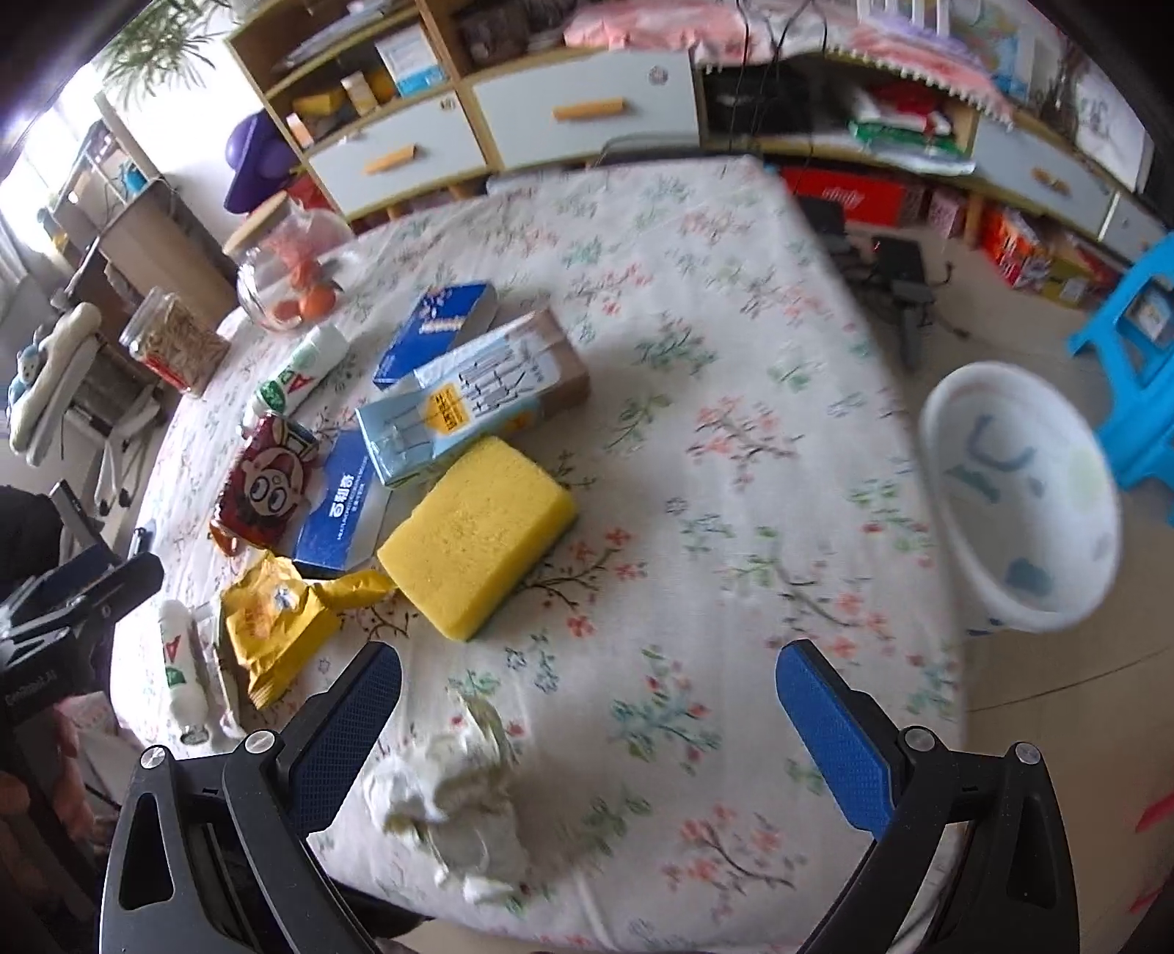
Q1. How far does the yellow sponge lie from the point of view of this shot? No need to be exact.
A1. 0.20 metres

Q2. I need the width of the yellow sponge. No need to be exact.
A2. 0.08 metres

